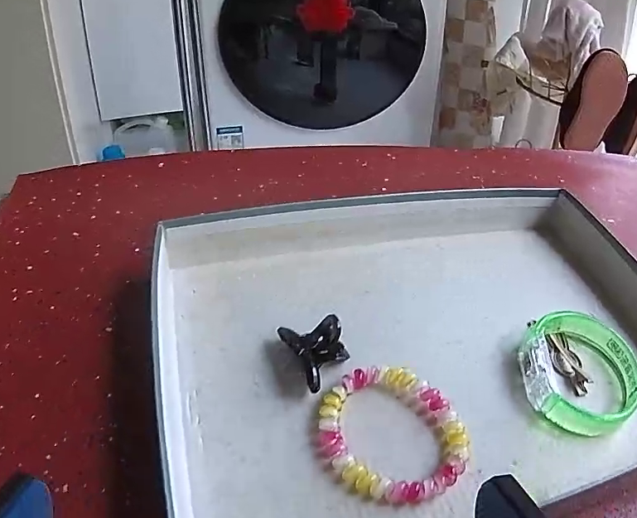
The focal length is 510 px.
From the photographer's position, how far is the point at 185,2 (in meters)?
0.866

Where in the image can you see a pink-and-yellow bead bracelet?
(393, 433)

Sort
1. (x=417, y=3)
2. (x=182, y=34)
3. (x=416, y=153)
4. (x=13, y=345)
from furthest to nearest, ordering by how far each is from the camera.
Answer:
(x=417, y=3), (x=182, y=34), (x=416, y=153), (x=13, y=345)

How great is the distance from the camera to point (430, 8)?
1148mm

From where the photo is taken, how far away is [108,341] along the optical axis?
0.267 metres

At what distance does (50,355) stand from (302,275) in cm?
15.7

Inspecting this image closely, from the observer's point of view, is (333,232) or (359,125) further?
(359,125)

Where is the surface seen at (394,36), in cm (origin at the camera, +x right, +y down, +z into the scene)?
(19.6, -55.2, 117.2)

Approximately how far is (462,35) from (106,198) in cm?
117.4

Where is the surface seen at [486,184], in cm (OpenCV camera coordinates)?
(14.7, -6.7, 42.7)

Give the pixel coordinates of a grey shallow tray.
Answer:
(176,428)

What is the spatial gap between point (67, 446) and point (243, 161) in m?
0.289

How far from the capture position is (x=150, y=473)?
20.3 cm

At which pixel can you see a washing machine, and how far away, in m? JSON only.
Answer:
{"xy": [320, 21], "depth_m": 1.113}

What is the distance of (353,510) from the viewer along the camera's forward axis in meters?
0.192

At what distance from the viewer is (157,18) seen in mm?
1063

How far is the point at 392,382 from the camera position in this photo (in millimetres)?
237

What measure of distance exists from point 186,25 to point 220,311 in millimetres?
807

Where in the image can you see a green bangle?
[581, 374]

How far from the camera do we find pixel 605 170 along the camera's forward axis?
0.475 metres

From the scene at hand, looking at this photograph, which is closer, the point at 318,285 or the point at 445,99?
the point at 318,285
